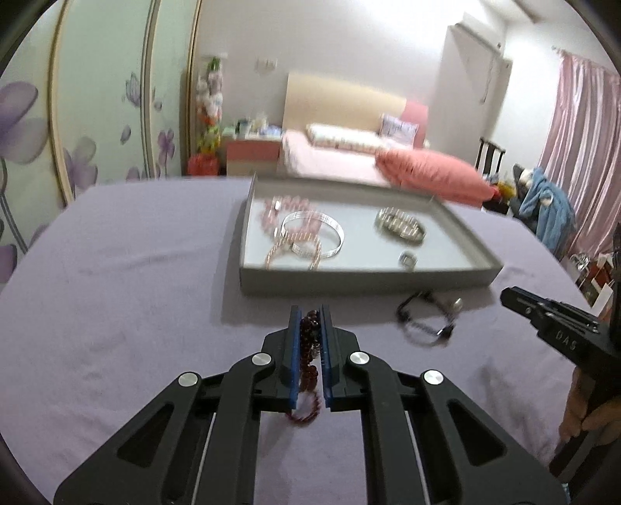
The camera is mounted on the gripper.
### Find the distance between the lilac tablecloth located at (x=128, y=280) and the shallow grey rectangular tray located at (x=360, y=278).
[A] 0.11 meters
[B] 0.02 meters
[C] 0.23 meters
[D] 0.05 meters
C

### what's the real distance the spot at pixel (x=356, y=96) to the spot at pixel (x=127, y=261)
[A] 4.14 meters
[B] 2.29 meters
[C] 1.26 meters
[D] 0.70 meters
B

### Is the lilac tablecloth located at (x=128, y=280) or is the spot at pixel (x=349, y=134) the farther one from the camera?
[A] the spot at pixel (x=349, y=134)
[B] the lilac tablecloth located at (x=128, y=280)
A

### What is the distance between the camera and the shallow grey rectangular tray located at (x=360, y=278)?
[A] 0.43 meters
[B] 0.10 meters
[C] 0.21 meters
C

